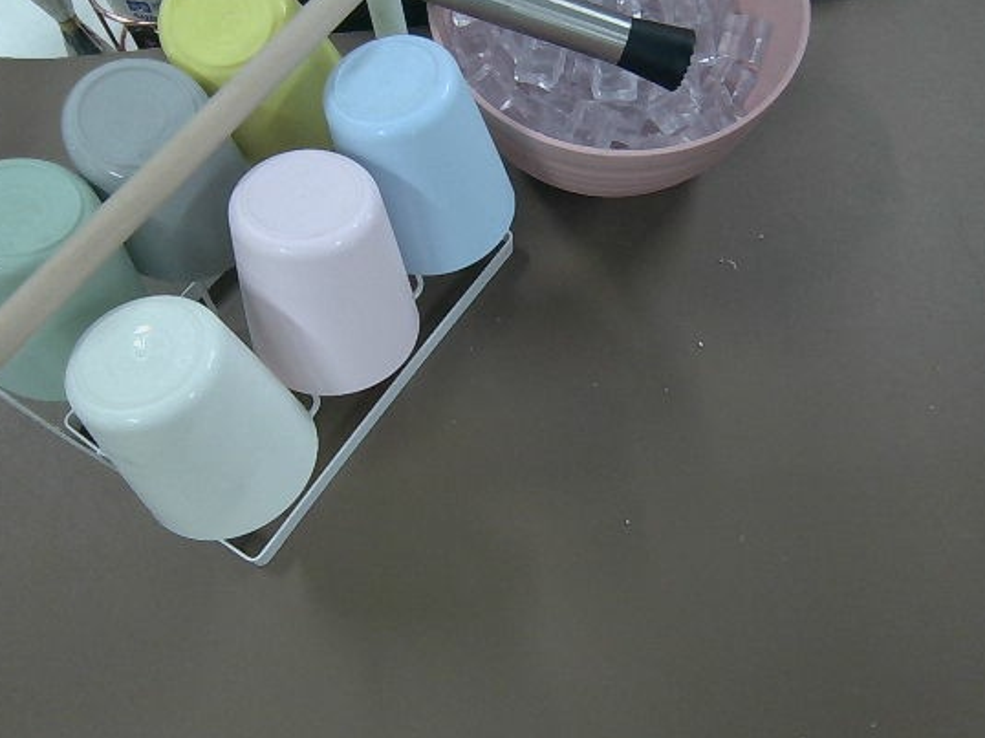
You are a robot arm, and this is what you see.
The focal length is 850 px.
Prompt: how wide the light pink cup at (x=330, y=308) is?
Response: 6.3 cm.

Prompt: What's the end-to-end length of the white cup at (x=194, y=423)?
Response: 10.2 cm.

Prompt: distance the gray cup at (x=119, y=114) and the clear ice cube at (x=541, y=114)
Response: 21.8 cm.

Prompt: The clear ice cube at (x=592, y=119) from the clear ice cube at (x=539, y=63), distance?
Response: 4.6 cm.

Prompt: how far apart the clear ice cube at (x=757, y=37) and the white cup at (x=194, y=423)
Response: 36.9 cm.

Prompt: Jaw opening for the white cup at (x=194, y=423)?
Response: 6.5 cm.

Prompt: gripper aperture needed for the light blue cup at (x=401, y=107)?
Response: 5.3 cm.

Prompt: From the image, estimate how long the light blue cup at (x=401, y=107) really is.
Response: 10.2 cm.

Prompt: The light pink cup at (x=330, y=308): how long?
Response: 10.0 cm.

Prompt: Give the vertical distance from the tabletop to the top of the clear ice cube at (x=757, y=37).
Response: 6.3 cm.

